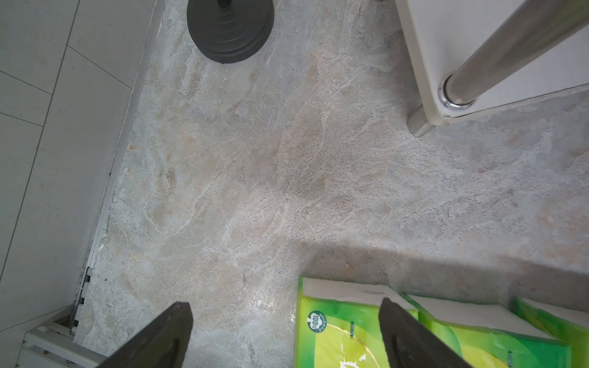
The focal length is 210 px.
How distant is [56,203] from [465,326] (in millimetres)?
454

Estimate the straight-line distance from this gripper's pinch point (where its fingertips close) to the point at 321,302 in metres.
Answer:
0.09

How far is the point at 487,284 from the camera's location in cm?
21.1

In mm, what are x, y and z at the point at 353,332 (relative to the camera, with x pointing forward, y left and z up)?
(163, -53, -104)

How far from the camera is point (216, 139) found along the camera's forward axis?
0.26m

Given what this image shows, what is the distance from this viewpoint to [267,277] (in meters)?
0.24

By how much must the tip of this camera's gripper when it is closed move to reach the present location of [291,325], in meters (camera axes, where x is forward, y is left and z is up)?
(0.136, -0.006, -0.091)

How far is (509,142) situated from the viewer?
0.22m

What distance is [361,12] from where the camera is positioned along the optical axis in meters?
0.25

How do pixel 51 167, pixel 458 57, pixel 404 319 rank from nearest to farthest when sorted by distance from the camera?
pixel 404 319 → pixel 458 57 → pixel 51 167

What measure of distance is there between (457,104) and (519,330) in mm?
171

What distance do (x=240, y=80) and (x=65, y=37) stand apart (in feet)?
0.66

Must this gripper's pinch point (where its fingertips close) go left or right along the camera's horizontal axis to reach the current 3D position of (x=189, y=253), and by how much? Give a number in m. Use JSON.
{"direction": "left", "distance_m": 0.119}

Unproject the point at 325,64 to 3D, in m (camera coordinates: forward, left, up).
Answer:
(0.248, -0.047, 0.144)

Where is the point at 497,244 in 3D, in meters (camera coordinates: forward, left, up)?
(0.213, -0.218, -0.051)

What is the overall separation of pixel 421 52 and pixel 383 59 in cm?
7.5

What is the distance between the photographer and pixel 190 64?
0.886 feet

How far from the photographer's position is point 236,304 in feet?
0.79

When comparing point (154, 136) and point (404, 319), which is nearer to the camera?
point (404, 319)

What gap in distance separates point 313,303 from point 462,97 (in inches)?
7.52

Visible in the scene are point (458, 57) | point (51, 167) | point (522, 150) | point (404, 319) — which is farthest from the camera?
point (51, 167)

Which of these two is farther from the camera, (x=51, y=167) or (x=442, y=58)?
(x=51, y=167)

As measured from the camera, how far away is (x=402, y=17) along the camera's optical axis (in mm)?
186

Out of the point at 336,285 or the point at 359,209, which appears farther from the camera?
the point at 359,209

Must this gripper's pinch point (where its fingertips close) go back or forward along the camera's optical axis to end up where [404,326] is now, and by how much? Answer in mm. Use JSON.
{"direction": "back", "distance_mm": 21}

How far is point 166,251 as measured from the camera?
255 mm

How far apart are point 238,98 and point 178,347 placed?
24.4cm
